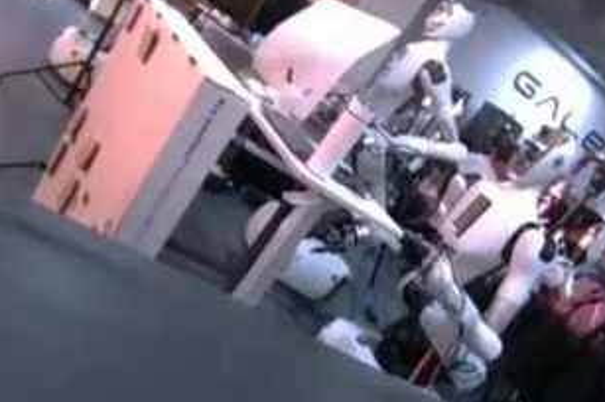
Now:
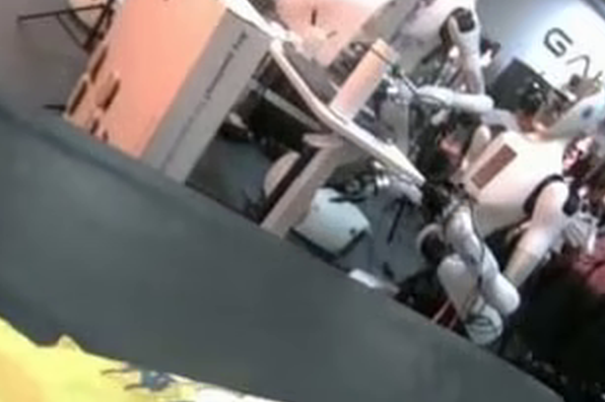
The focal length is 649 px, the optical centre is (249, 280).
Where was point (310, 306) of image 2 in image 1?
[292, 385]
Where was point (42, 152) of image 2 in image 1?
[21, 245]
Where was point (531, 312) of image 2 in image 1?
[513, 356]
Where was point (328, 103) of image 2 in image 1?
[306, 161]
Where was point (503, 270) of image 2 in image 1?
[484, 318]
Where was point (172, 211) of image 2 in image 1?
[152, 296]
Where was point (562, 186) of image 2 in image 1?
[538, 234]
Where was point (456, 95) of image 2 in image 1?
[430, 144]
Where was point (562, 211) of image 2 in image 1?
[539, 259]
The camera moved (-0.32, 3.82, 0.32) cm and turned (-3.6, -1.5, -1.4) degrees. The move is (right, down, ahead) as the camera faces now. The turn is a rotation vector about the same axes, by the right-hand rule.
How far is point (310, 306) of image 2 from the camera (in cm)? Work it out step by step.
Same point in image 1: (292, 385)
Lens distortion: small
Without the rotation = (292, 385) rotated by (3.6, 1.5, 1.4) degrees = (307, 345)
Disparity in y = 345 - 306 = 39 px
Pixels from centre = 345 - 280 = 65 px
Depth = (focal length * move down - pixels from centre * move ahead) / disparity = (649 * 3.82 - 65 * 0.32) / 39 = (2479.18 - 20.8) / 39 = 2458.38 / 39 = 63.0 cm
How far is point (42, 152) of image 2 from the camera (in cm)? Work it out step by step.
Same point in image 1: (21, 245)
Lens distortion: small
Without the rotation = (21, 245) rotated by (3.6, 1.5, 1.4) degrees = (40, 199)
Disparity in y = 199 - 152 = 47 px
Pixels from centre = 199 - 280 = -81 px
Depth = (focal length * move down - pixels from centre * move ahead) / disparity = (649 * 3.82 - (-81) * 0.32) / 47 = (2479.18 - (-25.92)) / 47 = 2505.1 / 47 = 53.3 cm
